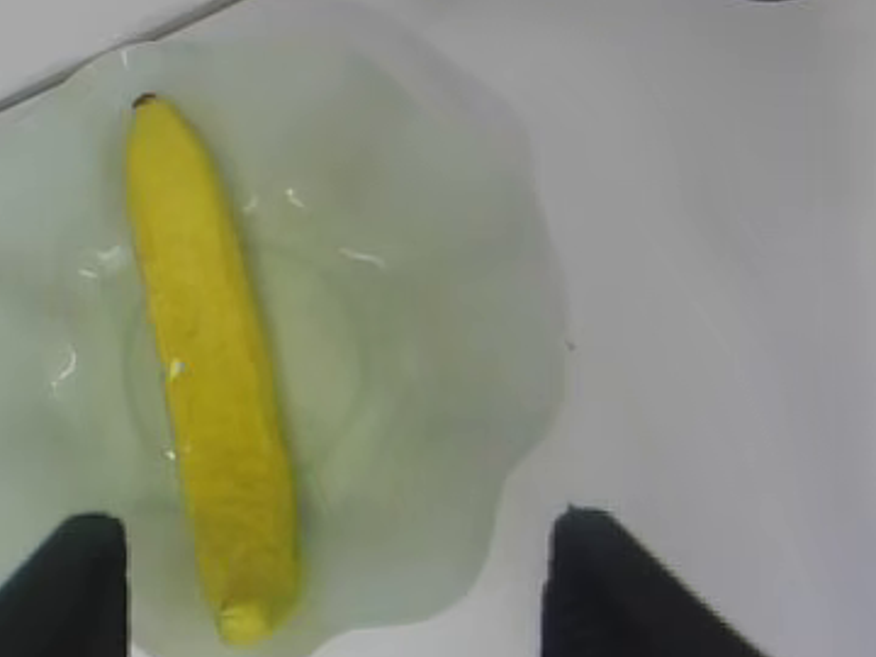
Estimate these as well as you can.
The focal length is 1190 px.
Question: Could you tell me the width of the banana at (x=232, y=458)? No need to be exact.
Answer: I'd put it at 4 centimetres.

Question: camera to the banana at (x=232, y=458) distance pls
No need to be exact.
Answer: Somewhere near 40 centimetres.

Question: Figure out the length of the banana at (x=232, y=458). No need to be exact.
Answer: 18 centimetres, roughly.

